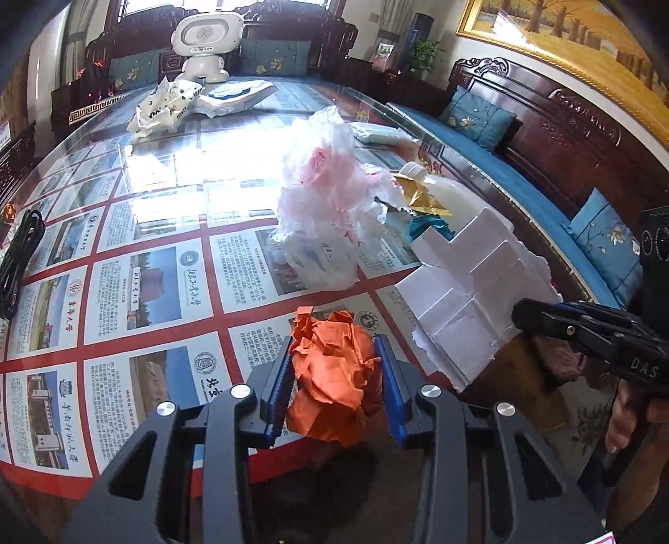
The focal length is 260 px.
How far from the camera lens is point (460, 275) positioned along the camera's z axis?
136mm

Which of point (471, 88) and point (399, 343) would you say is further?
point (471, 88)

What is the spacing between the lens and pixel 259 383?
8.5cm

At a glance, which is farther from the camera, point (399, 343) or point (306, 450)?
point (399, 343)

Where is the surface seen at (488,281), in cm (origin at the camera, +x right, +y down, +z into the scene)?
(8.7, 0.1, 12.8)

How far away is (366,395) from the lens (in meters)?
0.10

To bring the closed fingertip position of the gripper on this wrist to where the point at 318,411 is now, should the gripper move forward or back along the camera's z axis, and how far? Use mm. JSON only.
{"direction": "back", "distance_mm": 46}

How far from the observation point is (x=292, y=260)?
0.584ft

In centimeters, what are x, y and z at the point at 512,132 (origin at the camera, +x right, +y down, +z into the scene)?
(107.8, -89.4, 110.2)

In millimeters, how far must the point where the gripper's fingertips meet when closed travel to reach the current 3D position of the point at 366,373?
36

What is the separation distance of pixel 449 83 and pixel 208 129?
6.525 feet

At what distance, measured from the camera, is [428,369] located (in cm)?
15.5

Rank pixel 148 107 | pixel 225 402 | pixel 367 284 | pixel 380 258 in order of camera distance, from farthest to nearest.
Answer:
pixel 148 107 → pixel 380 258 → pixel 367 284 → pixel 225 402

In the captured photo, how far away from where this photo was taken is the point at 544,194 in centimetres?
101.4

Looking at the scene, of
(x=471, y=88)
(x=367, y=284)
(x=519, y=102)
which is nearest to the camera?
(x=367, y=284)

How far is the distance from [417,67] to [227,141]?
203.0 cm

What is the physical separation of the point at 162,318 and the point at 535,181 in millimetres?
1642

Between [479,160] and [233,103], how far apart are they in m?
1.05

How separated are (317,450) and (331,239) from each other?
13.7 centimetres

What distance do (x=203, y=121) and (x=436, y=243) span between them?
435mm

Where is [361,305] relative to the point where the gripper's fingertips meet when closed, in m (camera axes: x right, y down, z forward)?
(0.018, -0.017, 0.046)

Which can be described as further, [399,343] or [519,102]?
[519,102]

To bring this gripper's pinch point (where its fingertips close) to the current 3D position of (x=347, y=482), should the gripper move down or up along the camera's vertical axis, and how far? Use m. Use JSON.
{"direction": "down", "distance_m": 0.068}

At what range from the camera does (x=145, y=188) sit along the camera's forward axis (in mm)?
202

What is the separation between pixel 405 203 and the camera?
0.697 ft

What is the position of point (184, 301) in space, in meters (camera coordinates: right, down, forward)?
(-0.096, 0.014, 0.143)

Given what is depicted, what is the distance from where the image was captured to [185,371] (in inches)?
4.59
